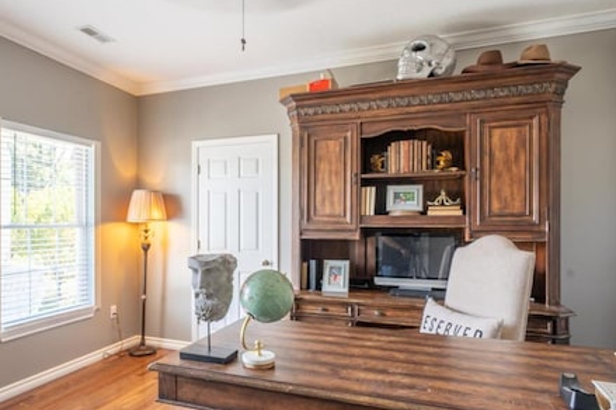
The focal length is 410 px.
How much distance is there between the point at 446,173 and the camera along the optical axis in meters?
3.06

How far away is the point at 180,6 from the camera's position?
2638 mm

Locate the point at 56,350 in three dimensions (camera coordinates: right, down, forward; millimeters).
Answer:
(-2098, 1214, 3110)

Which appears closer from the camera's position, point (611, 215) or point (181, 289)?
point (611, 215)

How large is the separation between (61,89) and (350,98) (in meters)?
2.40

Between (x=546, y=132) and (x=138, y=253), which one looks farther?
(x=138, y=253)

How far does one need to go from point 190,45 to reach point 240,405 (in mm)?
2882

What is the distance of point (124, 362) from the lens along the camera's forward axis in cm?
350

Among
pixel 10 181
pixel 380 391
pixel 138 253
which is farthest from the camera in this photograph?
pixel 138 253

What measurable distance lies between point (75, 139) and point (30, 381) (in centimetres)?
201

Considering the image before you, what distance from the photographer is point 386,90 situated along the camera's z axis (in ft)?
10.0

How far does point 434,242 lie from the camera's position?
3.18 meters

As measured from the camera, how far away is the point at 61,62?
3.24 m

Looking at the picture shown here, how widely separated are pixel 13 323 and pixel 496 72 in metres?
3.83

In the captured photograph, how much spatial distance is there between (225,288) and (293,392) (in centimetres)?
42

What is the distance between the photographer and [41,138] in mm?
3085

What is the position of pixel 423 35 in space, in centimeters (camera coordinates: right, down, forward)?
(82, -123, 315)

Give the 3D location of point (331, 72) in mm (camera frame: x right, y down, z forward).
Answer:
(184, -1129, 3578)

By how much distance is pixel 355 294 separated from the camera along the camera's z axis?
3.11 metres

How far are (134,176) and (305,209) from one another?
6.67 ft

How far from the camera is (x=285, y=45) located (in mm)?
3354

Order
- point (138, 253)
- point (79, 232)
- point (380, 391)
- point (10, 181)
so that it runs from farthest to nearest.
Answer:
point (138, 253) → point (79, 232) → point (10, 181) → point (380, 391)

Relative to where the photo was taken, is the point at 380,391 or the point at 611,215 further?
the point at 611,215
